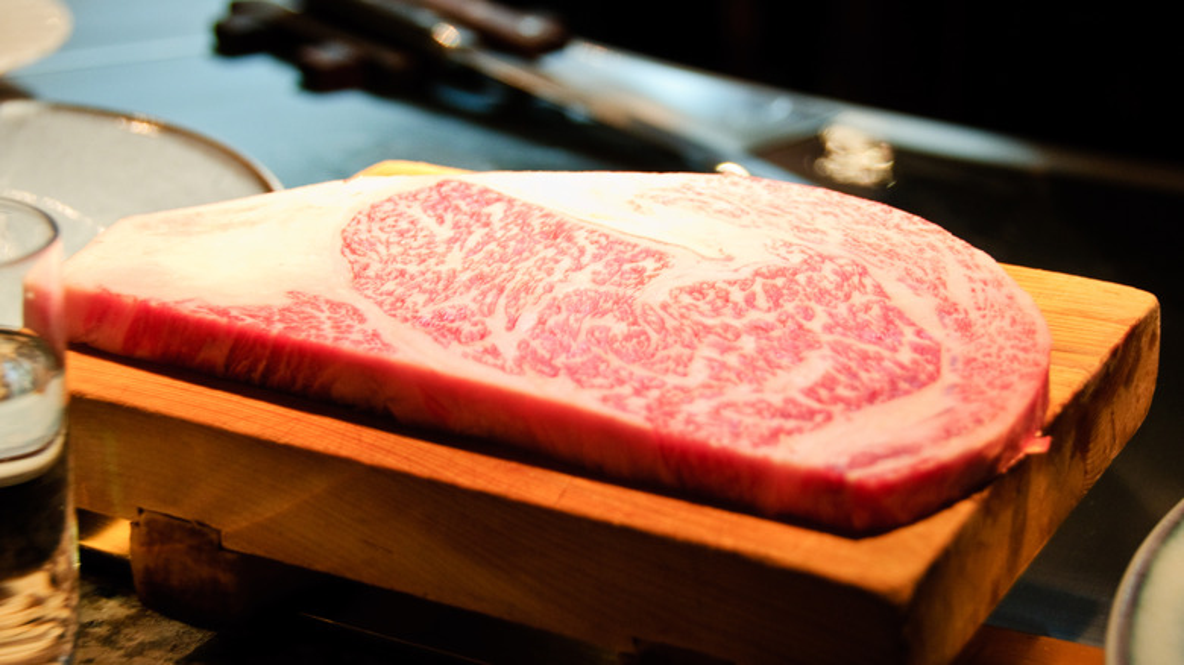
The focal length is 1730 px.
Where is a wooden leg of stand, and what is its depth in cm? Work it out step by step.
Position in the image: (204, 574)
Edges: (131, 551), (287, 597)
Size in pixels = √((287 - 131)² + (597 - 551)²) = 163 px
True size ≈ 4.3 cm
Depth = focal length × true size / size in pixels = 1730 × 4.3 / 163 = 45.6 cm
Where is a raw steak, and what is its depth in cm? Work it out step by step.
Position in the image: (606, 325)
Edges: (75, 257), (1046, 386)
Size in pixels = √((1046 - 75)² + (386 - 257)²) = 980 px
True size ≈ 25.6 cm
Depth = focal length × true size / size in pixels = 1730 × 25.6 / 980 = 45.2 cm
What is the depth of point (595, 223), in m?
0.495
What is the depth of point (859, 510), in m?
0.395
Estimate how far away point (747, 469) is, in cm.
40.2
